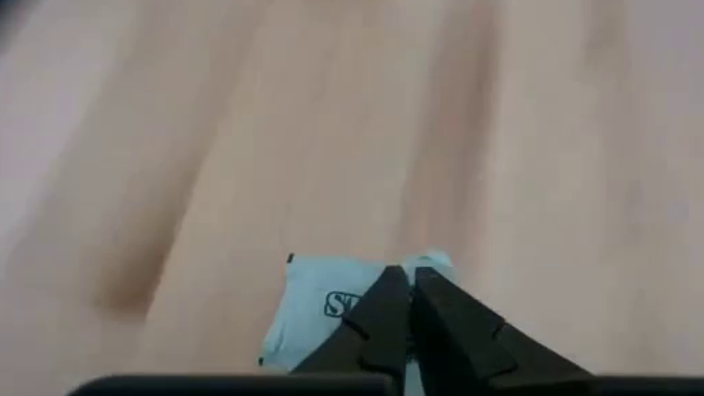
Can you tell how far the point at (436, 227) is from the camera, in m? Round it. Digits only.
0.14
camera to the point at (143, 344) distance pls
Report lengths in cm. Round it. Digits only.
12
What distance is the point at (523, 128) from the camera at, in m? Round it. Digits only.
0.15
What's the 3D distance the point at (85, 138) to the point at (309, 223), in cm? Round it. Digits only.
8
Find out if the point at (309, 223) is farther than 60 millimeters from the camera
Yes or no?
Yes.
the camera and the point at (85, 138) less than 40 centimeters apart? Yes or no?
Yes.
